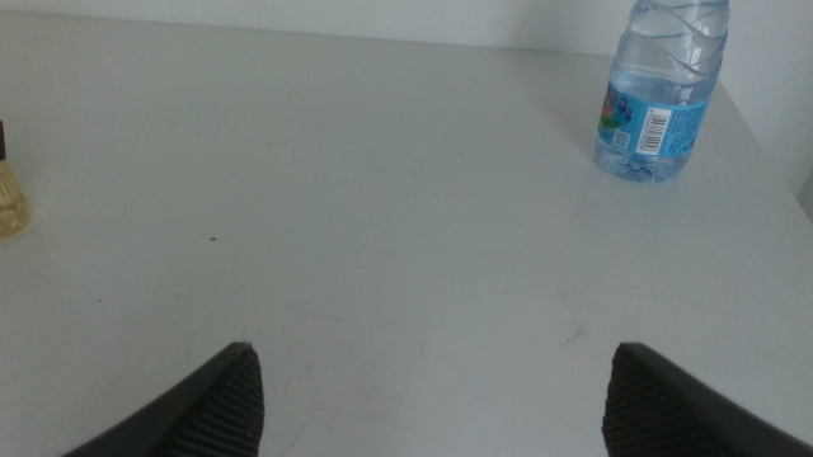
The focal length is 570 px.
Query: In the left-right direction, how far is the yellow tea bottle from the fingers? I need it in centimetres. Leave out the unit. Count right as positive.
Result: -24.8
Query: Is the yellow tea bottle still farther away than 30 cm along the line the tool tip is pointing?
Result: No
